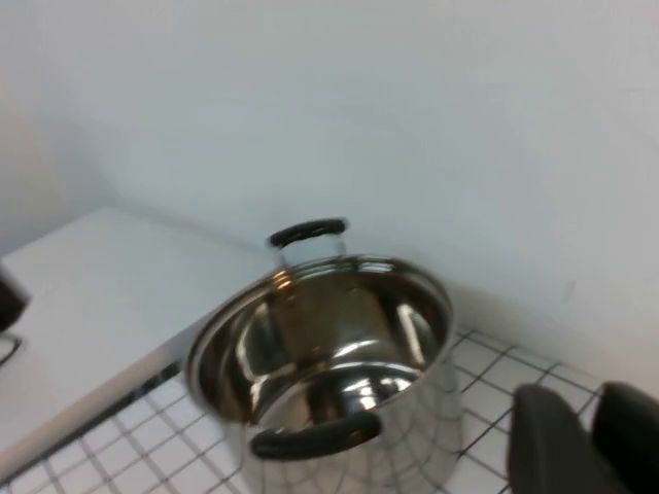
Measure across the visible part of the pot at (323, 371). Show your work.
Real size ≈ 22.7 cm
Opposite edges: (188, 356), (450, 356)
Apparent size = 450 − 188 = 262 px
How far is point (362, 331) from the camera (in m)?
0.64
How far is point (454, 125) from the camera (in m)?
0.55
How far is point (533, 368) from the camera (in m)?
0.61
